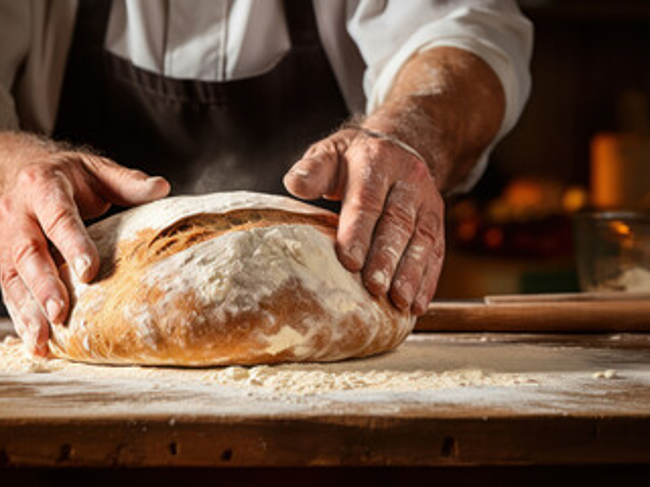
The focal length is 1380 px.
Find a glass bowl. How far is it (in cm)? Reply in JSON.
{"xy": [642, 250], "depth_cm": 145.1}
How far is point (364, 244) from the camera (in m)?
1.123
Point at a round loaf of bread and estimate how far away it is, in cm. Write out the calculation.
Location: (224, 287)
Edges: (70, 287), (411, 315)
Apparent size = √((411 − 70)² + (315 − 287)²) = 342 px
Real size ≈ 26.9 cm
Depth = focal length × real size / apparent size = 1380 × 26.9 / 342 = 108.5 cm
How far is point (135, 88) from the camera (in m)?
1.557
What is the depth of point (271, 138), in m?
1.579
